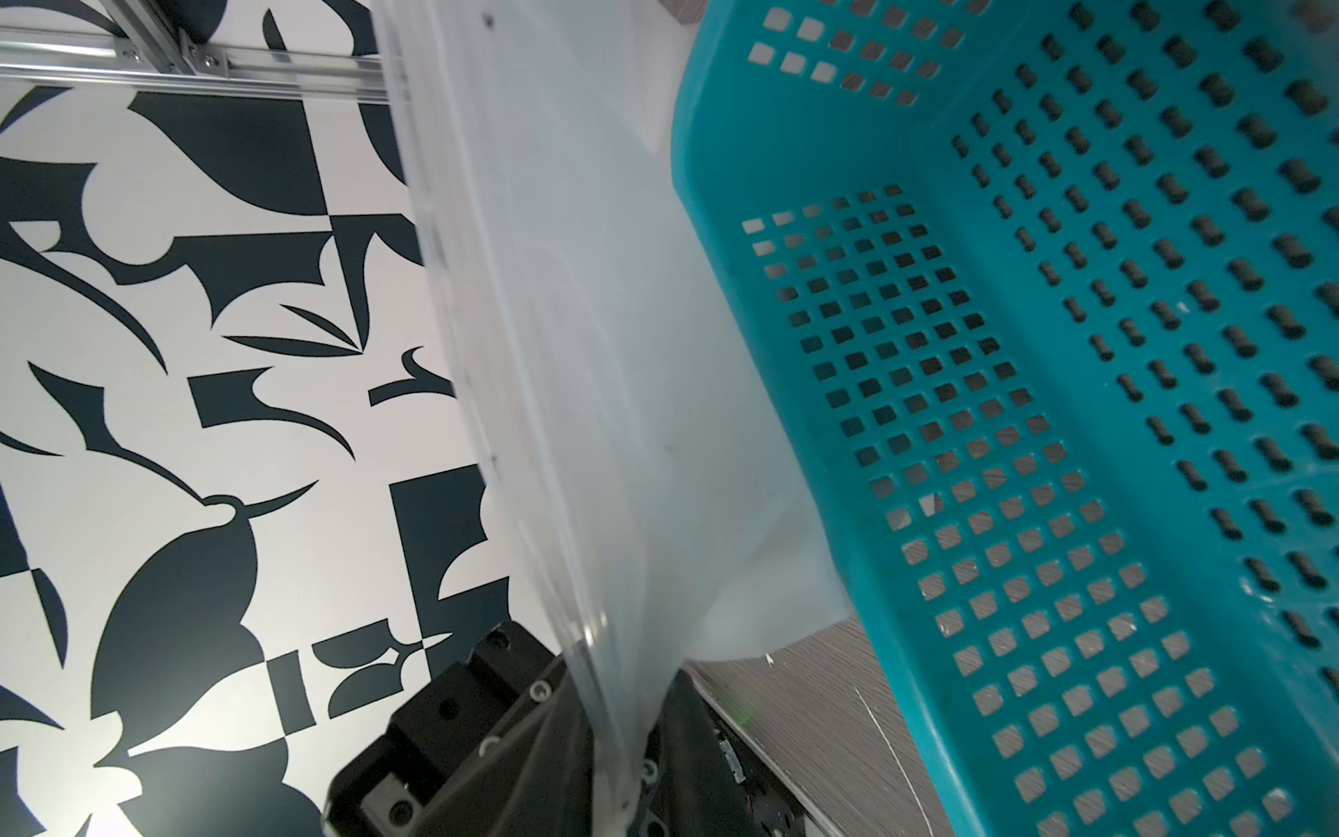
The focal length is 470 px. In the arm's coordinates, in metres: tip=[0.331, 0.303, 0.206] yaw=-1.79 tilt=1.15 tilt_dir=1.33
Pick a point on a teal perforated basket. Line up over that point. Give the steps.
Teal perforated basket: at (1015, 213)
Where the gripper would land: (1122, 485)
Offset right in the image ≈ -0.063 m
Offset up in the image ≈ 0.078 m
Image right, in the arm's axes = (cos(yaw), sin(yaw)) = (cos(-1.79), sin(-1.79)) = (-0.217, -0.976)
Image up, in the arm's axes = (-sin(yaw), cos(yaw)) = (0.976, -0.217)
Move = offset right × image right + offset up × image up = -0.063 × (-0.217, -0.976) + 0.078 × (0.976, -0.217) = (0.090, 0.045) m
Goal = tip + move = (0.331, 0.303) + (0.090, 0.045) = (0.421, 0.348) m
Length of the move = √(0.090² + 0.045²) = 0.101 m
Lined up before moving (within 0.02 m)? 0.101 ≥ 0.02, so no
